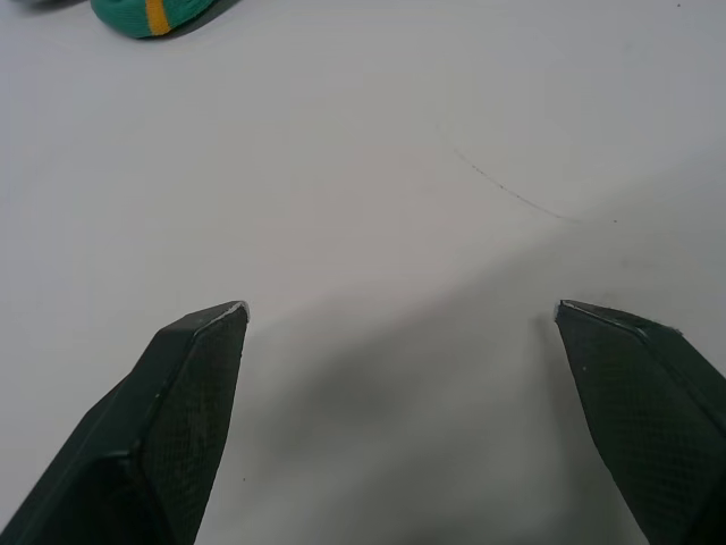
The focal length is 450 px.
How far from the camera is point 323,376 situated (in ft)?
0.403

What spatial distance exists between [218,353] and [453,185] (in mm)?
93

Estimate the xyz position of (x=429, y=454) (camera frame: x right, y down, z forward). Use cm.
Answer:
(1.6, 4.6, 10.9)

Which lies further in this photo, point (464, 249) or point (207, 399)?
point (464, 249)

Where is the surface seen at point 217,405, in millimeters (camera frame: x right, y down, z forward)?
(-26, 25, 80)

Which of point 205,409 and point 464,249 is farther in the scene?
point 464,249

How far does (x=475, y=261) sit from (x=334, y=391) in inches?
2.15

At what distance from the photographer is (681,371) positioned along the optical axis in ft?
0.210

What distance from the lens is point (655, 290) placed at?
0.116 m

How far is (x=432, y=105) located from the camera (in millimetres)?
161

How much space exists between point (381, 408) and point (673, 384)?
0.070 m

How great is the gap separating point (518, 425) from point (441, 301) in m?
0.038

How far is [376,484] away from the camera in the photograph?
107mm

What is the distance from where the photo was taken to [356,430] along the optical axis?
0.114 metres

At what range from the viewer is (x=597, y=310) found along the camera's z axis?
8.9 centimetres

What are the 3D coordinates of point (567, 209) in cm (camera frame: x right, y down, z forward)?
(6.0, -1.7, 13.2)

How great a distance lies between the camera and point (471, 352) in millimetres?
119

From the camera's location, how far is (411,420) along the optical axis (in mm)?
114

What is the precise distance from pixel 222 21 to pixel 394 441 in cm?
20.9

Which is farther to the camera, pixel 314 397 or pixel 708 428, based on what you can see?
pixel 314 397

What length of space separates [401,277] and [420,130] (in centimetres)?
5.7
